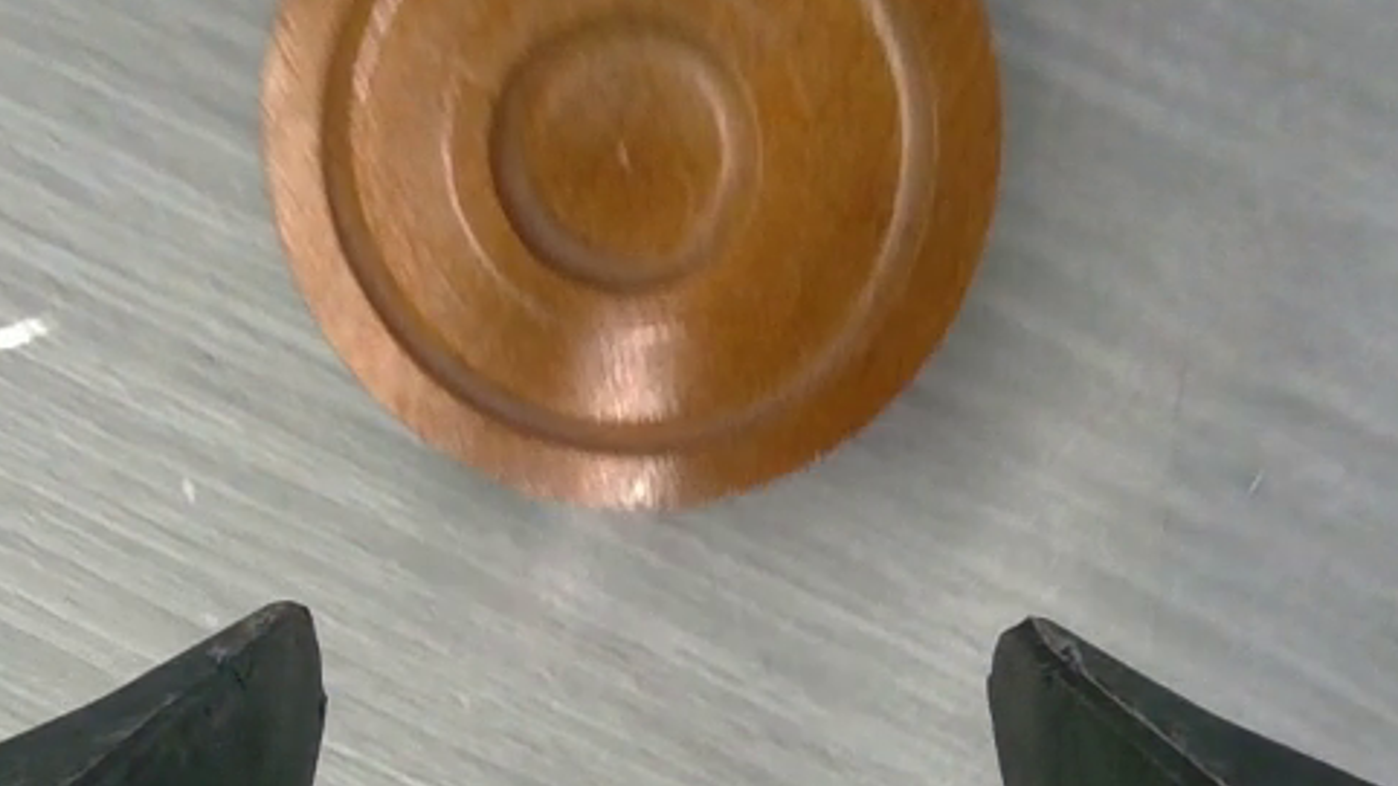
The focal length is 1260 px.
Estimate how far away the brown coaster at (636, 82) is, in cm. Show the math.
Physical size ≈ 10.8 cm
Edge pixels: (265, 142), (999, 142)
Size in the image = 999 - 265 = 734 px
Depth = focal length · physical size / size in the image = 1260 · 10.8 / 734 = 18.5 cm
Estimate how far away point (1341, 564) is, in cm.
20.2
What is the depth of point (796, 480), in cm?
20.7
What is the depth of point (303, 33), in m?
0.18
